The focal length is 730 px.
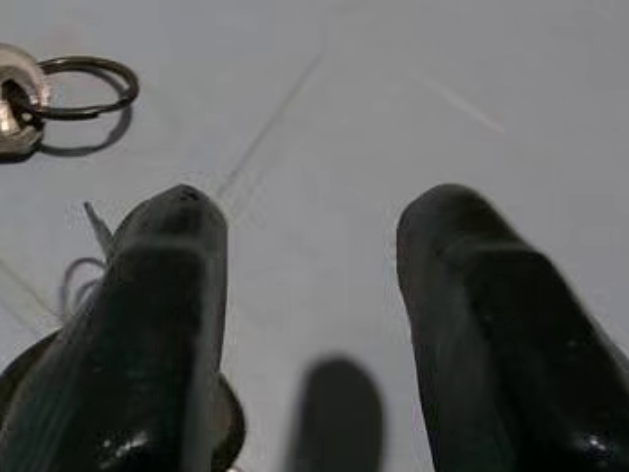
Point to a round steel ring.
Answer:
(134, 89)

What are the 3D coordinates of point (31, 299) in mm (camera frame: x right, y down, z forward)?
(-48, 11, 121)

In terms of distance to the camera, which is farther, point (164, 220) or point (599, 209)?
point (599, 209)

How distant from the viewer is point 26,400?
2.53 inches

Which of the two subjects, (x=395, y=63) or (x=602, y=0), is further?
(x=602, y=0)

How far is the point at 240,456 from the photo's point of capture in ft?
0.385

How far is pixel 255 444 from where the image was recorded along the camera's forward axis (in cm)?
11.9

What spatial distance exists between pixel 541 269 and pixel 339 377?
6.1 centimetres

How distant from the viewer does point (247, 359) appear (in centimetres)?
12.6

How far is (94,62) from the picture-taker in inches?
5.91

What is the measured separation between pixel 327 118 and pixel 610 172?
0.243 ft

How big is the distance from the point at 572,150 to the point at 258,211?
0.087 metres

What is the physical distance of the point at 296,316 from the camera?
0.134 metres

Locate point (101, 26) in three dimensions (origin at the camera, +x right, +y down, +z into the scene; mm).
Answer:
(-48, -47, 157)

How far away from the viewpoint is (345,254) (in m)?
0.145

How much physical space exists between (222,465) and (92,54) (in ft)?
0.293

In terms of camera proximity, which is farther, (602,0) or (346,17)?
(602,0)

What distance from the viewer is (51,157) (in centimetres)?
13.8
